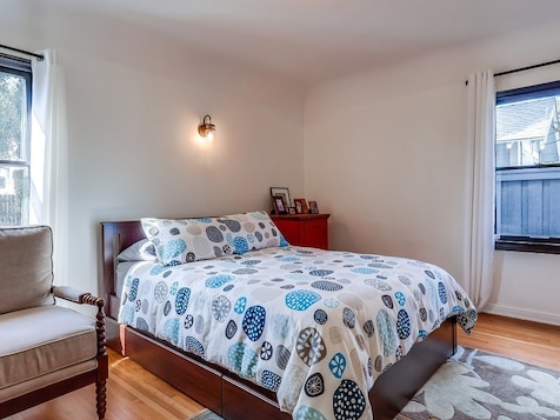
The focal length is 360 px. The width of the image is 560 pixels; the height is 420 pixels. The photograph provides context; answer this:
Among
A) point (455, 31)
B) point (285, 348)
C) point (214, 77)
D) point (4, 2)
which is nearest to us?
point (285, 348)

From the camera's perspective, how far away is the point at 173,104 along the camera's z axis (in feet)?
10.9

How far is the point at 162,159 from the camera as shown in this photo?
328 cm

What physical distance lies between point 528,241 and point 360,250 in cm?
167

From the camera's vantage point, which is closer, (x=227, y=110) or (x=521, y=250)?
(x=521, y=250)

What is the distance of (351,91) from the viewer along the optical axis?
423cm

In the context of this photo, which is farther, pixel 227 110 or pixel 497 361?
pixel 227 110

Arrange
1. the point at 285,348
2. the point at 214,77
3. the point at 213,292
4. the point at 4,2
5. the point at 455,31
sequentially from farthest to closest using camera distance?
the point at 214,77, the point at 455,31, the point at 4,2, the point at 213,292, the point at 285,348

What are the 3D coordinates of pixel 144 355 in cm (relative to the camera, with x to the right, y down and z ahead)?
(-89, 95, 238)

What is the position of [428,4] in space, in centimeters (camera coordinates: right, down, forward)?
(112, -155, 261)

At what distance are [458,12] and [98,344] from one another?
3371 mm

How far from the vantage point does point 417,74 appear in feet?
12.1

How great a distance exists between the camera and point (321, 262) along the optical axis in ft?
8.28

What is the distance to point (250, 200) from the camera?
411 cm

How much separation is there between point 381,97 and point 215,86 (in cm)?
185

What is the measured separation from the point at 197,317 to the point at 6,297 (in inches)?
41.5

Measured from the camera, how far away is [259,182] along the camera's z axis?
419cm

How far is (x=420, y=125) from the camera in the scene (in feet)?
12.2

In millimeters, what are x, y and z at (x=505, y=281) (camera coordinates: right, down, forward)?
(2104, 664, 3363)

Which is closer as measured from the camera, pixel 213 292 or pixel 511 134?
pixel 213 292

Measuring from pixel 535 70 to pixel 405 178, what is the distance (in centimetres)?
148

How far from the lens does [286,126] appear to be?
4.50 meters

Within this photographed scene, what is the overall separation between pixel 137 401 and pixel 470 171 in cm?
325
